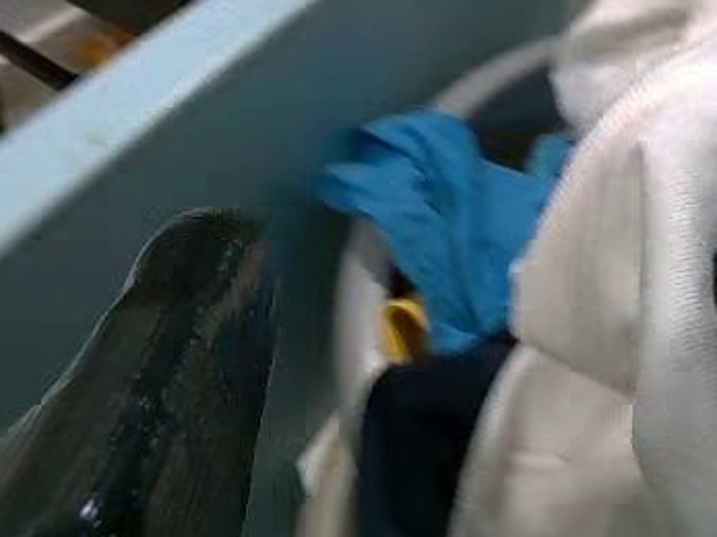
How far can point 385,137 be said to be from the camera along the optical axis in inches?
12.06

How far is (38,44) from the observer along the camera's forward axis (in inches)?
46.50

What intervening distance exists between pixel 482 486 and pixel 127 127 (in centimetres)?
13.5

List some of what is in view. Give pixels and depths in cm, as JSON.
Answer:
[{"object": "blue cloth", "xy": [451, 195], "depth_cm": 29.0}]

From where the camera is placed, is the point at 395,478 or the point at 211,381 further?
the point at 395,478

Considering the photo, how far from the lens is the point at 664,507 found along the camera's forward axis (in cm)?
8.4

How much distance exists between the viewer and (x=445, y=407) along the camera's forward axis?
7.55 inches

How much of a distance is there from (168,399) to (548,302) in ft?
0.212

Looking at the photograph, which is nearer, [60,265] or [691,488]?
[691,488]

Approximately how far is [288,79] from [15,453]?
224mm

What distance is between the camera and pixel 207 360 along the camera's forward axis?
0.240 ft

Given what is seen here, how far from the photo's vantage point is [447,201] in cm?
29.0

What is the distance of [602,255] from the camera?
0.100 m

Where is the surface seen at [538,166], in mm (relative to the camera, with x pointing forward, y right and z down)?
(336, 74, -42)

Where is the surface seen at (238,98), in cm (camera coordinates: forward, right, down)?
(25.8, -3.7, -5.3)

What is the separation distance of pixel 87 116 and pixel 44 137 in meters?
0.012

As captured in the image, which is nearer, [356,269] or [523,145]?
[356,269]

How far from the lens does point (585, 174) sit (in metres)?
0.102
